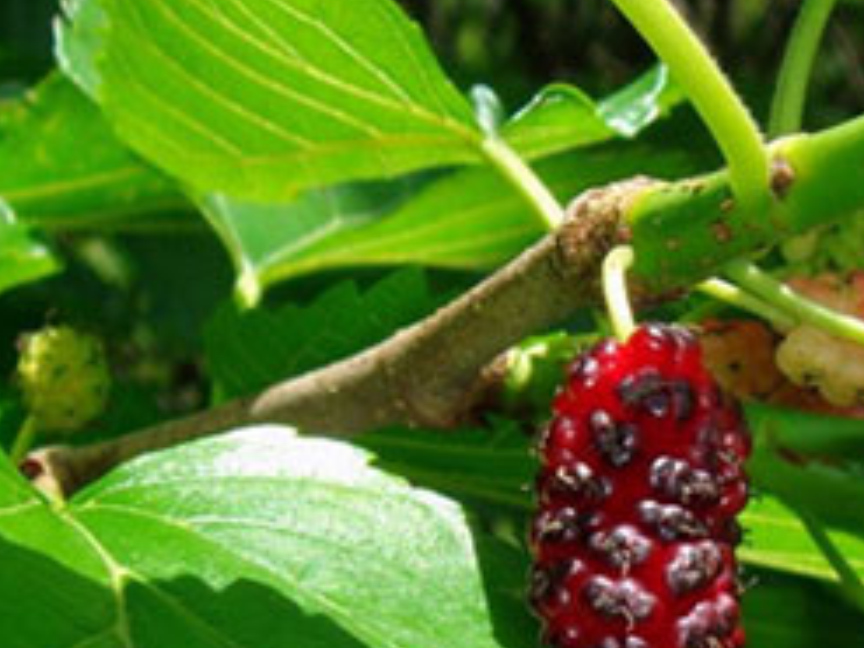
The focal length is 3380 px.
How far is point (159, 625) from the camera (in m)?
0.21
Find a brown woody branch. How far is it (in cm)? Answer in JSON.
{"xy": [400, 362], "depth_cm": 23.7}
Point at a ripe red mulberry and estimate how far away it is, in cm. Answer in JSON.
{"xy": [641, 530], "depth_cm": 20.9}
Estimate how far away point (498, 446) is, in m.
0.24
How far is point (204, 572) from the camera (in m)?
0.22
